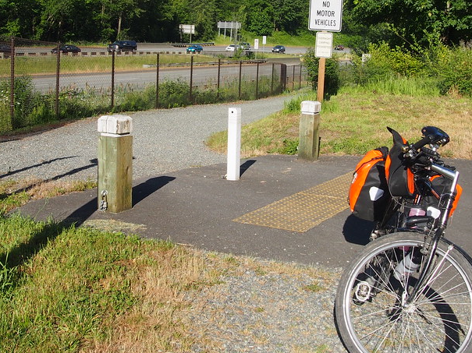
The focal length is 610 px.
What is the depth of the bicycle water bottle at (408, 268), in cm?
363.5
